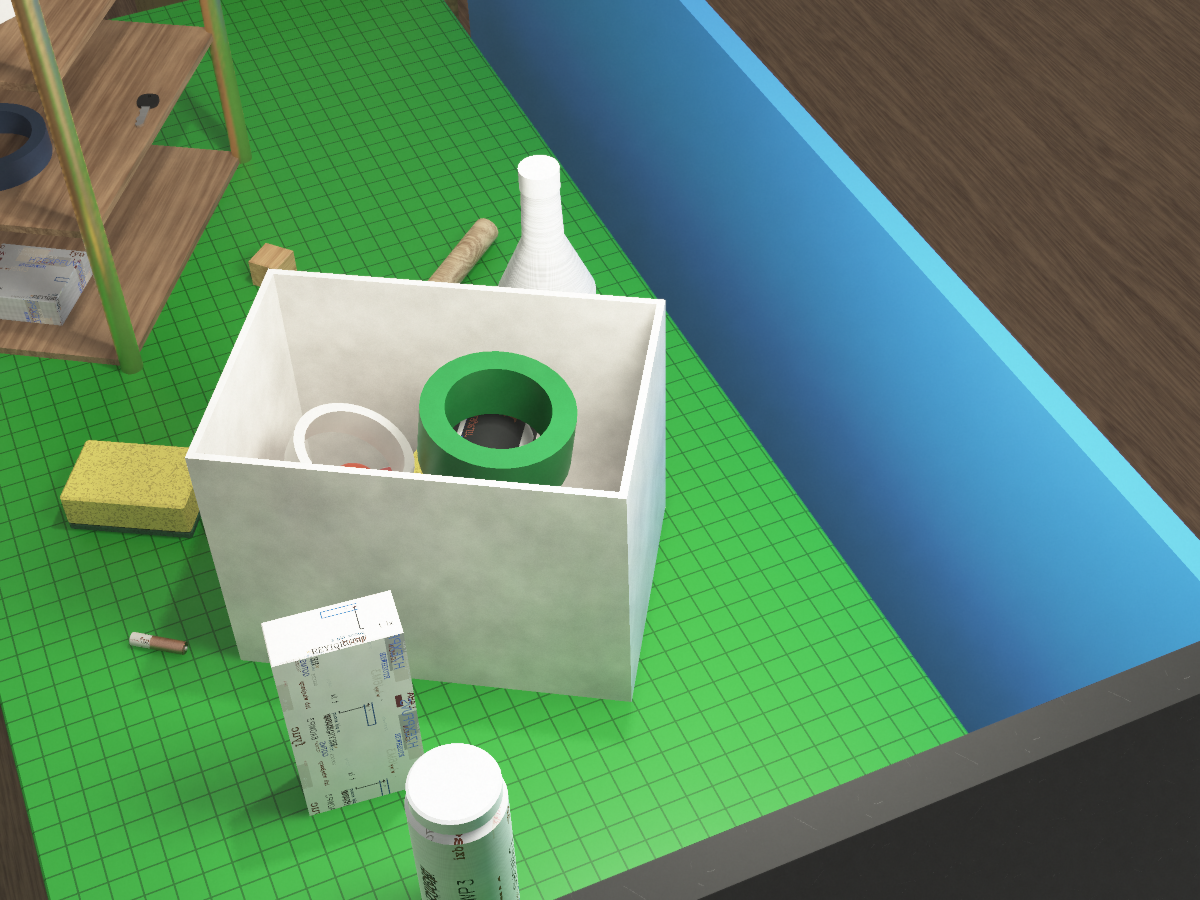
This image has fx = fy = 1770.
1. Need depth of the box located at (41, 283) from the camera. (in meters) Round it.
1.6
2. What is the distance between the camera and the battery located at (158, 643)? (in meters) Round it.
1.3
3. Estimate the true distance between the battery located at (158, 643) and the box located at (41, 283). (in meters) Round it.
0.4
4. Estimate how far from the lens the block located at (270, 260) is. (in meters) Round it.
1.6
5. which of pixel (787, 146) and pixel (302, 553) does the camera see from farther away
pixel (787, 146)
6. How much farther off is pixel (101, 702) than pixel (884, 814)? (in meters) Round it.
0.7
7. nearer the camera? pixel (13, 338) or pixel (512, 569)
pixel (512, 569)
